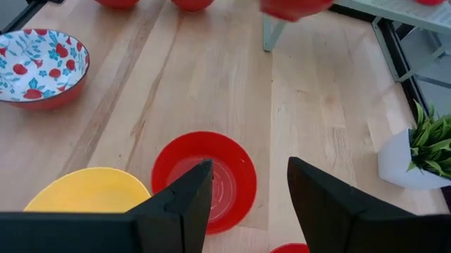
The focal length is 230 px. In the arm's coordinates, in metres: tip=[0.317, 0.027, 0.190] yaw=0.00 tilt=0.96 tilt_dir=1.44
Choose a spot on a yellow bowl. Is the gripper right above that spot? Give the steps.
Yellow bowl: at (96, 190)
Where the gripper would land: (204, 232)
Error right in the picture: about -0.125 m
Error up in the picture: about 0.034 m
Picture right, in the arm's axes = (cos(yaw), sin(yaw)) = (cos(0.00), sin(0.00)) = (1.000, 0.000)
Picture up, in the arm's axes = (-sin(yaw), cos(yaw)) = (0.000, 1.000)
Move = error right * picture right + error up * picture up = -0.125 * (1.000, 0.000) + 0.034 * (0.000, 1.000) = (-0.125, 0.034) m
Goal = tip + move = (0.317, 0.027) + (-0.125, 0.034) = (0.192, 0.061) m
Length of the move = sqrt((-0.125)^2 + 0.034^2) = 0.130 m
Lined up (within 0.02 m)? 0.130 >= 0.02, so no
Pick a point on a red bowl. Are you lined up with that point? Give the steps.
Red bowl: at (198, 146)
Where the gripper would land: (204, 232)
Error right in the picture: about -0.017 m
Error up in the picture: about 0.097 m
Picture right, in the arm's axes = (cos(yaw), sin(yaw)) = (cos(0.00), sin(0.00)) = (1.000, 0.000)
Picture up, in the arm's axes = (-sin(yaw), cos(yaw)) = (0.000, 1.000)
Move = error right * picture right + error up * picture up = -0.017 * (1.000, 0.000) + 0.097 * (0.000, 1.000) = (-0.017, 0.097) m
Goal = tip + move = (0.317, 0.027) + (-0.017, 0.097) = (0.300, 0.124) m
Length of the move = sqrt((-0.017)^2 + 0.097^2) = 0.098 m
Lined up (within 0.02 m)? 0.098 >= 0.02, so no
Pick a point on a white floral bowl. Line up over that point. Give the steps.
White floral bowl: at (44, 56)
Where the gripper would land: (204, 232)
Error right in the picture: about -0.240 m
Error up in the picture: about 0.209 m
Picture right, in the arm's axes = (cos(yaw), sin(yaw)) = (cos(0.00), sin(0.00)) = (1.000, 0.000)
Picture up, in the arm's axes = (-sin(yaw), cos(yaw)) = (0.000, 1.000)
Move = error right * picture right + error up * picture up = -0.240 * (1.000, 0.000) + 0.209 * (0.000, 1.000) = (-0.240, 0.209) m
Goal = tip + move = (0.317, 0.027) + (-0.240, 0.209) = (0.077, 0.236) m
Length of the move = sqrt((-0.240)^2 + 0.209^2) = 0.318 m
Lined up before moving (within 0.02 m)? 0.318 >= 0.02, so no
